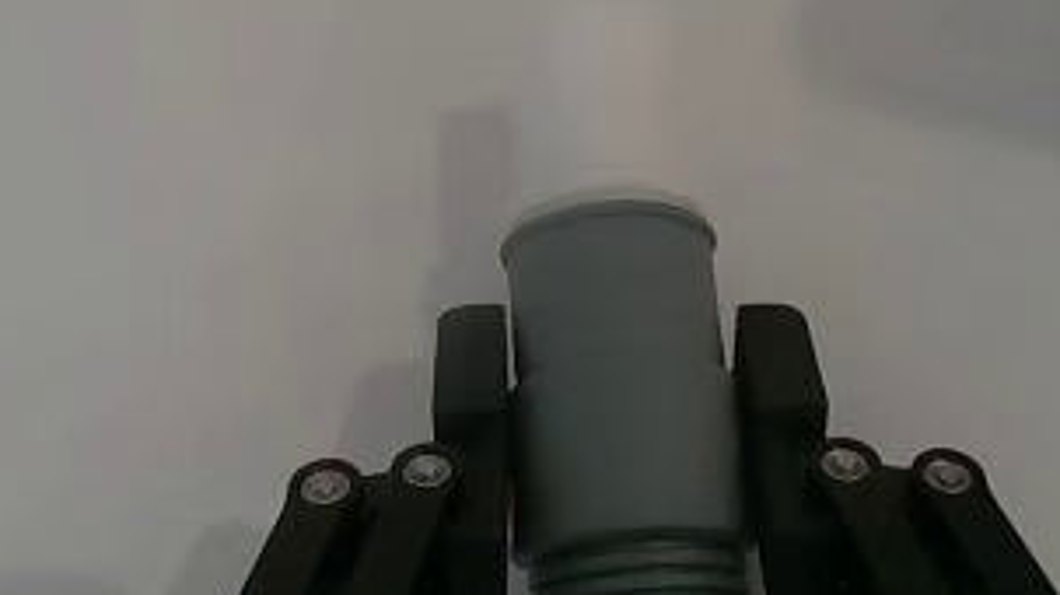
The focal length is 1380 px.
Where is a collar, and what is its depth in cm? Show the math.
Position in the image: (613, 348)
Endpoints: (518, 429), (734, 411)
Size in pixels = sqrt((734 - 518)^2 + (429 - 411)^2) = 217 px
True size: about 2.4 cm
Distance = focal length * true size / size in pixels = 1380 * 2.4 / 217 = 15.3 cm
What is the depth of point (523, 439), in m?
0.154
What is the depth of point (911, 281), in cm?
17.4
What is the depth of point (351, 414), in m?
0.169
